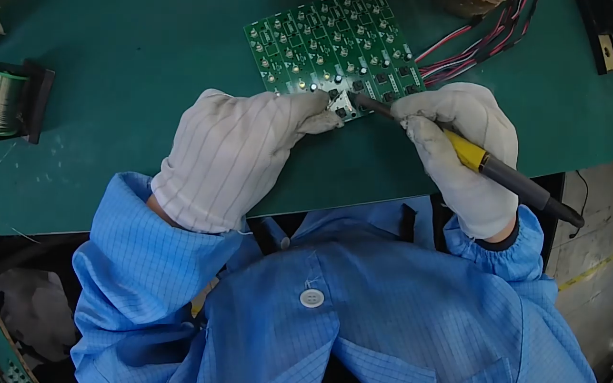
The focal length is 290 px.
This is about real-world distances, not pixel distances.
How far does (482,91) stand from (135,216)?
275 millimetres

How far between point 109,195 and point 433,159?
0.232 m

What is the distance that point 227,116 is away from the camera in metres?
0.173

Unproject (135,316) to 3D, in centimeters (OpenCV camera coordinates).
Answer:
(-13.7, 10.1, 18.9)

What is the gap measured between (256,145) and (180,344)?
21.7 cm

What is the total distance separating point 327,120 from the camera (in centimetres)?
20.1

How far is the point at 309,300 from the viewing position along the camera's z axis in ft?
0.779

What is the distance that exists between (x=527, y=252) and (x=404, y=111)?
20.0 centimetres

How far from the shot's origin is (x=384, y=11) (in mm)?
232

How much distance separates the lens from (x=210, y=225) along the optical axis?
0.656 ft

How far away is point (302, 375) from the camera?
0.525ft

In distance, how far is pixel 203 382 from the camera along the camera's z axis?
169mm

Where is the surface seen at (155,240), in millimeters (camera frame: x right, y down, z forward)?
(-104, 34, 180)

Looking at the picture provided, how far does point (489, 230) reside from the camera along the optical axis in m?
0.202

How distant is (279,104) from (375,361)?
7.27 inches

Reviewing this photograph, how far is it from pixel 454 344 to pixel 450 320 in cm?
2.3

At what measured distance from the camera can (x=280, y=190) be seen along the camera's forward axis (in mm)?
289

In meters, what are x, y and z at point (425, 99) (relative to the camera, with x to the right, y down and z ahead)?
(0.077, -0.059, 0.170)
